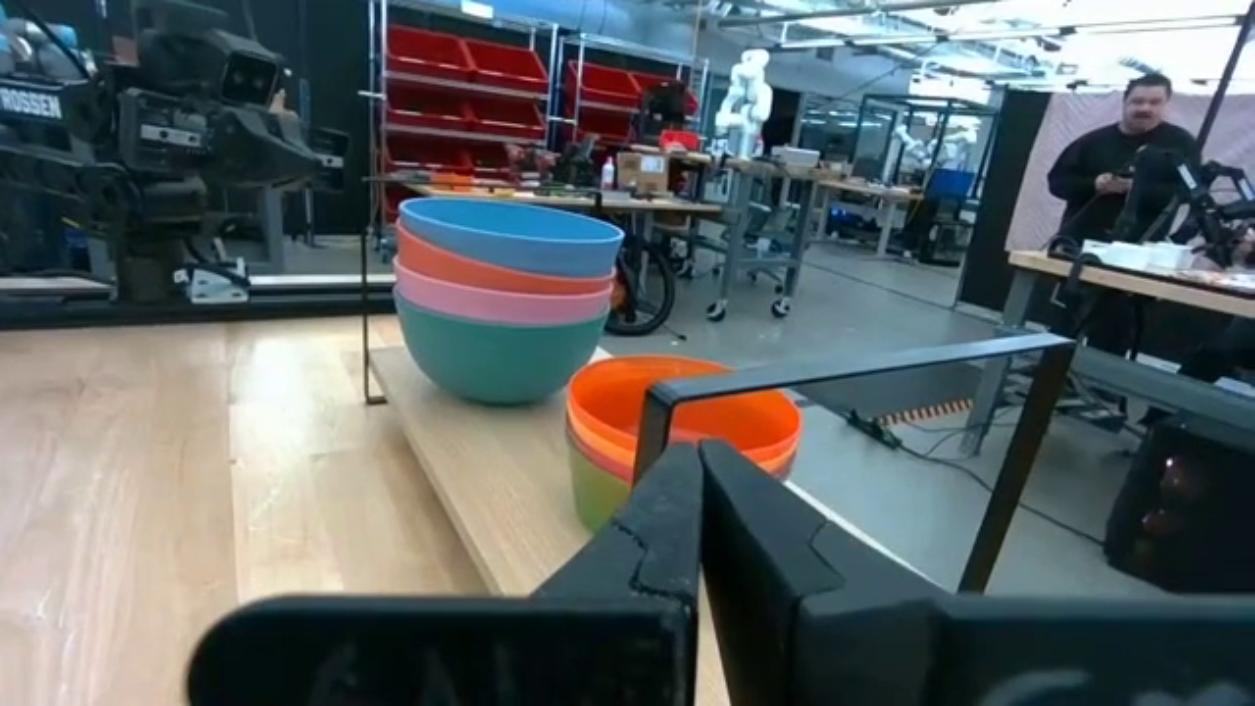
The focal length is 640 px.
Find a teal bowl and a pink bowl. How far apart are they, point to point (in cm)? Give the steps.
Teal bowl: at (499, 363), depth ≈ 39.6 cm
Pink bowl: at (485, 304), depth ≈ 37.6 cm
Offset across the image ≈ 3.5 cm
Depth offset = 39.6 - 37.6 = 2.0 cm
Straight-line distance = √(offset across the image² + depth offset²) = √(3.5² + 2.0²) = 4.0 cm
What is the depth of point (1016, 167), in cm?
423.0
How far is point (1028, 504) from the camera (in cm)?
216.2
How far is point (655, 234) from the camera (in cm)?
397.9
